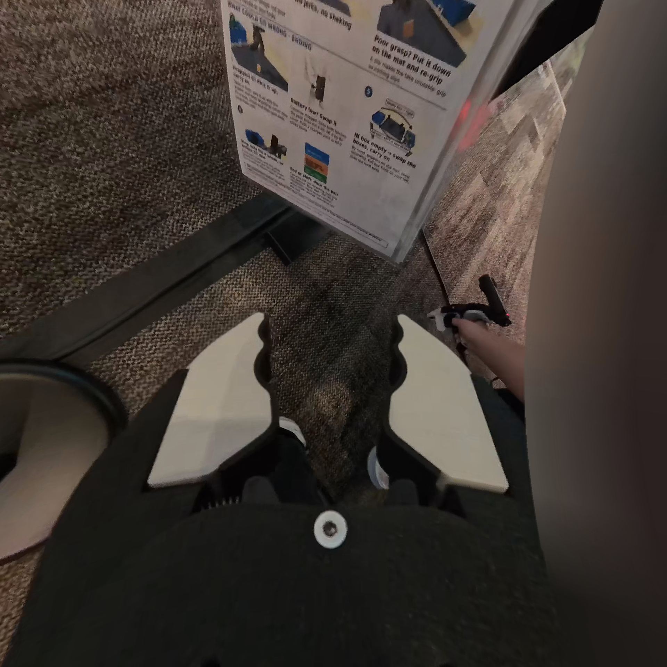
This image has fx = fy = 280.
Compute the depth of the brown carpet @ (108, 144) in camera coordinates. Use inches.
It's roughly 17.9 inches from the lens.

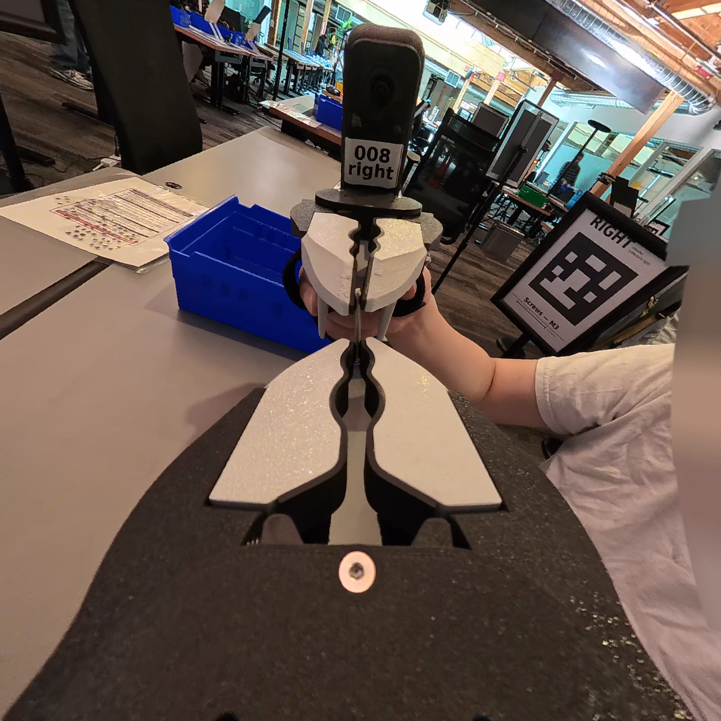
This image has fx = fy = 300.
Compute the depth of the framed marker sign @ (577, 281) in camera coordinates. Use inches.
It's roughly 27.6 inches from the lens.

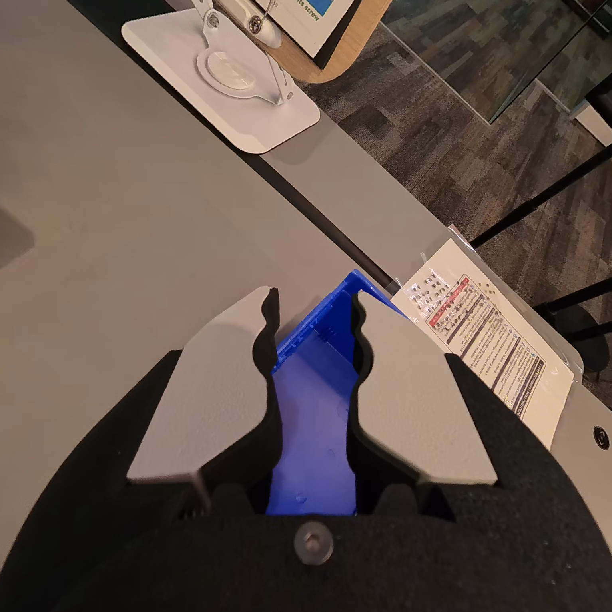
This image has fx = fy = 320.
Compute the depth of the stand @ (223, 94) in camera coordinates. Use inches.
It's roughly 16.8 inches from the lens.

